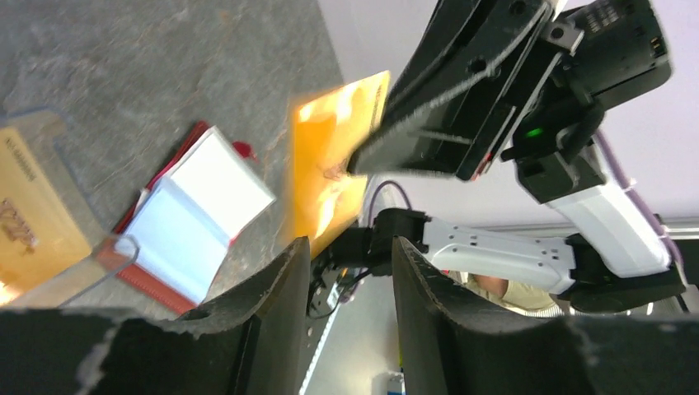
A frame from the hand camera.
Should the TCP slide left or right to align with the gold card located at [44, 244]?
left
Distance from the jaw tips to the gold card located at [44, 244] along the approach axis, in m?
0.032
